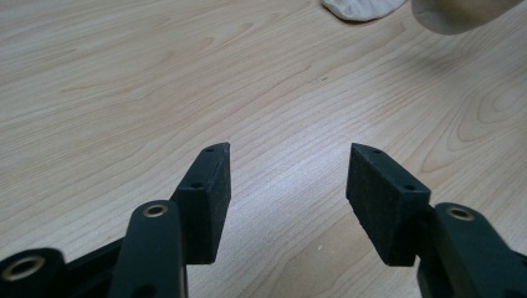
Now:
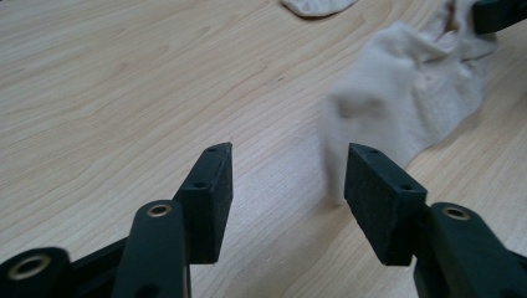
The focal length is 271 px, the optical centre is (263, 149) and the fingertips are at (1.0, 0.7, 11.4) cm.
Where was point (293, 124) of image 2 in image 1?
[339, 122]
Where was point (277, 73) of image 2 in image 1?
[321, 73]
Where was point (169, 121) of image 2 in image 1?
[218, 109]
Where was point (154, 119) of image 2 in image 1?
[203, 107]
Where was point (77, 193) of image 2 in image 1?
[132, 171]
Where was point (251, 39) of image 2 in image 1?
[294, 37]
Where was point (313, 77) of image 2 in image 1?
[357, 79]
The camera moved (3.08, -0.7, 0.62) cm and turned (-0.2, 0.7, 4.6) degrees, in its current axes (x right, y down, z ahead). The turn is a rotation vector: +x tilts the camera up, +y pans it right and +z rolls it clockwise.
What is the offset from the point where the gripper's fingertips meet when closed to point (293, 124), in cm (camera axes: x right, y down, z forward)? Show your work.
Match in image 1: (339, 122)
Lens distortion: small
Corrected for the turn = (339, 122) rotated by (0.2, -0.7, -4.6) degrees = (333, 115)
Shift in x = 333 − 293 = 40 px
Pixels from centre = 333 − 263 = 70 px
Depth = (focal length × move right − pixels from centre × move ahead) ÷ shift = (271 × 3.08 − 70 × 0.62) ÷ 40 = (834.68 − 43.4) ÷ 40 = 791.28 ÷ 40 = 19.8 cm
Right of the camera = (x − centre x) × depth ÷ focal length = (293 − 263) × 19.8 ÷ 271 = 2.2 cm
Down from the camera = (y − centre y) × depth ÷ focal length = (124 − 149) × 19.8 ÷ 271 = -1.8 cm
Offset = (right, down, depth) − fingertips = (2.2, -1.8, 19.8) − (1.0, 0.7, 11.4) = (1.2, -2.5, 8.4) cm
If I closed now, would that point be between the fingertips? no
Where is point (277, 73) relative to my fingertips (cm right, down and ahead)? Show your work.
Match in image 1: (321, 73)
Lens distortion: small
Corrected for the turn = (321, 73) rotated by (0.2, -0.7, -4.6) degrees = (311, 68)
Shift in x = 311 − 277 = 34 px
Pixels from centre = 311 − 263 = 48 px
Depth = (focal length × move right − pixels from centre × move ahead) ÷ shift = (271 × 3.08 − 48 × 0.62) ÷ 34 = (834.68 − 29.76) ÷ 34 = 804.92 ÷ 34 = 23.7 cm
Right of the camera = (x − centre x) × depth ÷ focal length = (277 − 263) × 23.7 ÷ 271 = 1.2 cm
Down from the camera = (y − centre y) × depth ÷ focal length = (73 − 149) × 23.7 ÷ 271 = -6.6 cm
Offset = (right, down, depth) − fingertips = (1.2, -6.6, 23.7) − (1.0, 0.7, 11.4) = (0.2, -7.3, 12.3) cm
If I closed now, would that point be between the fingertips? no
